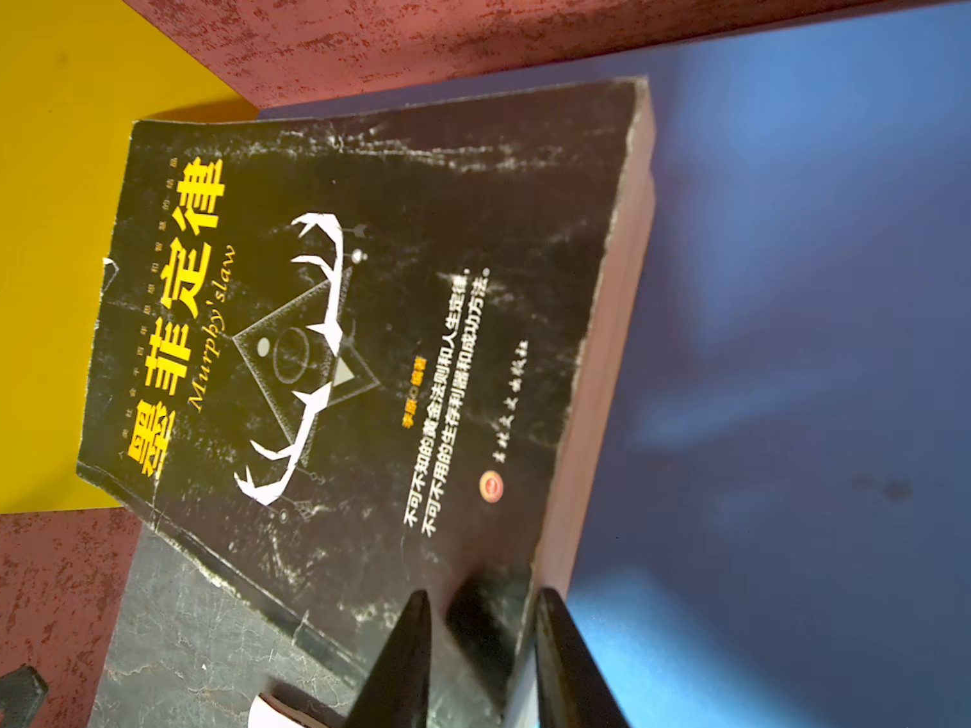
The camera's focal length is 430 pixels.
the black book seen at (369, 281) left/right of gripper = Left
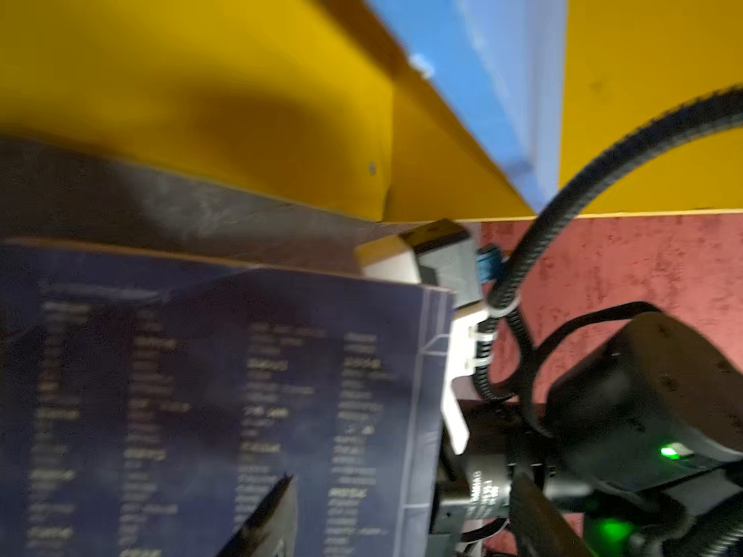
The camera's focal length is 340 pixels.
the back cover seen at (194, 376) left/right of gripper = Left
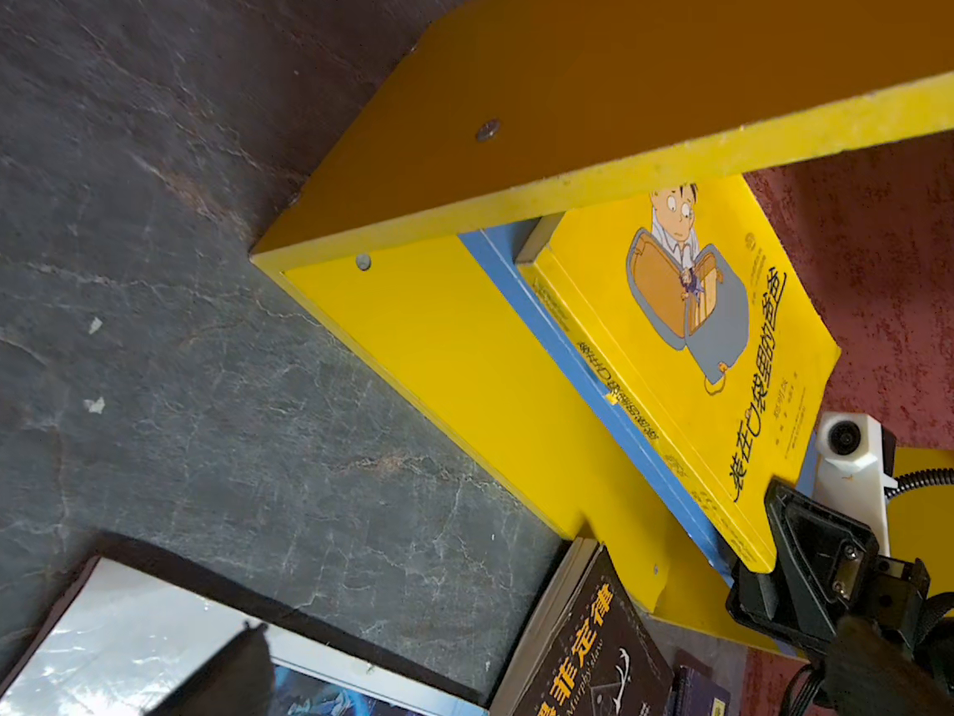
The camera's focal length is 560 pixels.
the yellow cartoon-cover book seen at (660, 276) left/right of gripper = Right
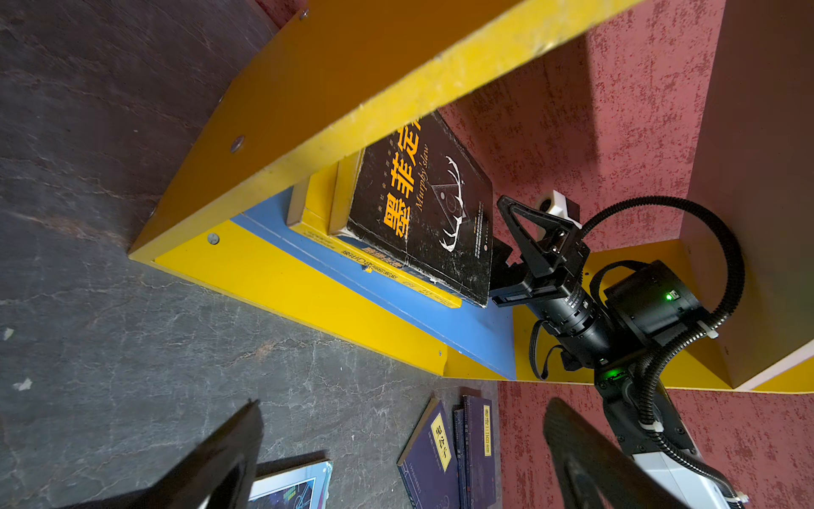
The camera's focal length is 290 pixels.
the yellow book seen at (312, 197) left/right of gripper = Left
